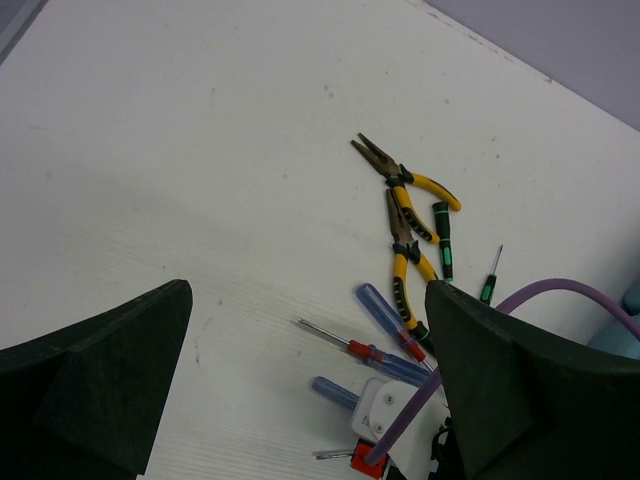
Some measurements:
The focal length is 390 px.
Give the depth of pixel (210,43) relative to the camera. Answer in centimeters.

43.9 centimeters

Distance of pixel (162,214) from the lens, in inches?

14.7 inches

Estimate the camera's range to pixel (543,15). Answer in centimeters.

56.6 centimeters

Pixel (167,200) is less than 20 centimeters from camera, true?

no

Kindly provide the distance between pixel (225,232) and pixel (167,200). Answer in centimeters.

6.3 centimeters

